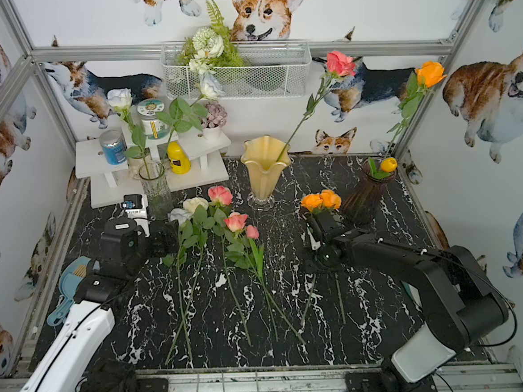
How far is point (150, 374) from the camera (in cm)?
80.0
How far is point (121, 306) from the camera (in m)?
0.56
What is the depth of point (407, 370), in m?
0.63
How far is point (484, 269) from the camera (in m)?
0.89
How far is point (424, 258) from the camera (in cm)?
52.0
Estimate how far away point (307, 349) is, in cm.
81.6
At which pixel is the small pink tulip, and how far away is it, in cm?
(253, 233), 99.5 cm
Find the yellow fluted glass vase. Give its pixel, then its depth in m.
(265, 158), 1.018 m
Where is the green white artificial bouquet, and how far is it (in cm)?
(212, 49), 79.0 cm
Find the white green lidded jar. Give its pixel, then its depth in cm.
(153, 128), 93.5 cm
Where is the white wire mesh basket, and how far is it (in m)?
(269, 68), 0.863 m
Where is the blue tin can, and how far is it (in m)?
(114, 142), 0.954 m
